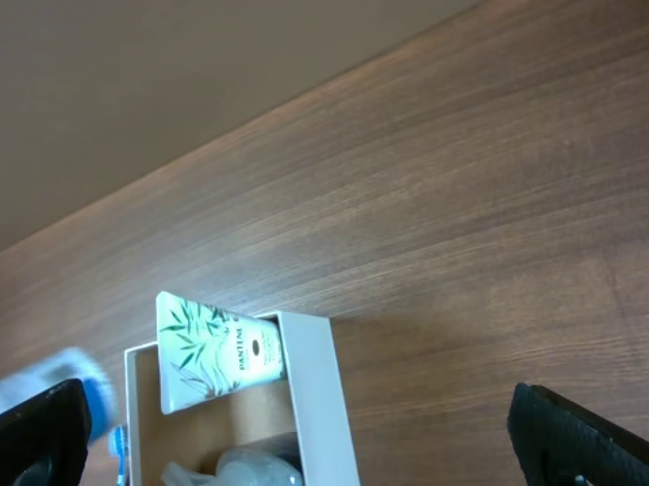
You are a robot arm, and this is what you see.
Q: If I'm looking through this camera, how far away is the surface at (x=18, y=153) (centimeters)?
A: 53.0
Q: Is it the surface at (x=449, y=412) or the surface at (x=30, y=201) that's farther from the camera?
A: surface at (x=30, y=201)
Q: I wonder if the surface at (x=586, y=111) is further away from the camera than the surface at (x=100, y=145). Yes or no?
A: no
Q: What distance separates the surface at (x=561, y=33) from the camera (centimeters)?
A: 42.3
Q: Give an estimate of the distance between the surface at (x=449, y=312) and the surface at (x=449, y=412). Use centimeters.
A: 8.8
